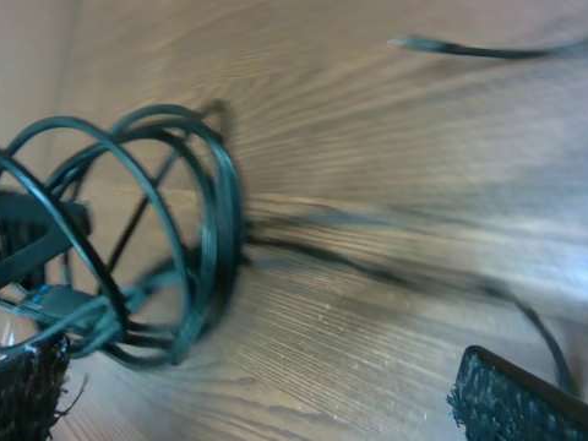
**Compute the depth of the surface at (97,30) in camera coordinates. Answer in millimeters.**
The range from the camera to the surface at (97,30) is 711mm.

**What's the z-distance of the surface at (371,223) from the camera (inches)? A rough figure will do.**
Looking through the camera, the surface at (371,223) is about 12in away.

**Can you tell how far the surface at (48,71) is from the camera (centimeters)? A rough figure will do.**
Relative to the camera, the surface at (48,71) sits at a depth of 77cm.

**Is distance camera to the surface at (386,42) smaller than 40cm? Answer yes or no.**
Yes.

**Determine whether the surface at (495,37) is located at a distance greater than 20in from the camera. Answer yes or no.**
No.

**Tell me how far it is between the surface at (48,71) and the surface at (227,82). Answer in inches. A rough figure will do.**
The actual distance between the surface at (48,71) and the surface at (227,82) is close to 22in.

